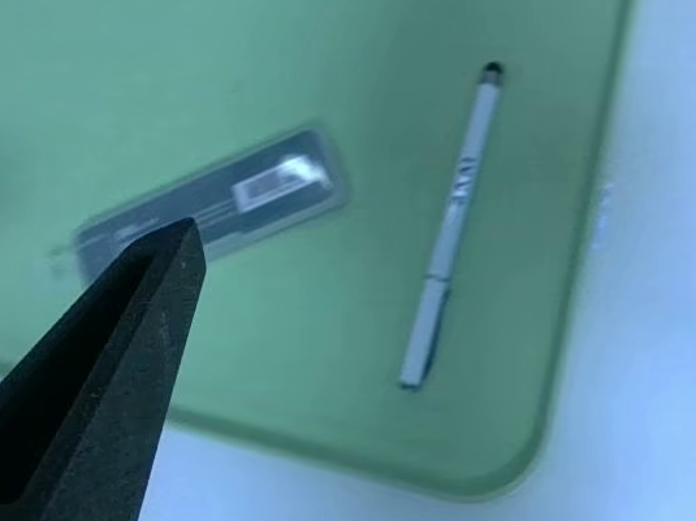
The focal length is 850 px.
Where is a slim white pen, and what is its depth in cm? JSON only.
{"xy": [437, 278], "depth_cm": 34.9}
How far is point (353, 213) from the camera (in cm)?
36.4
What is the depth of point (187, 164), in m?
0.382
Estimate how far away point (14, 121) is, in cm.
40.3
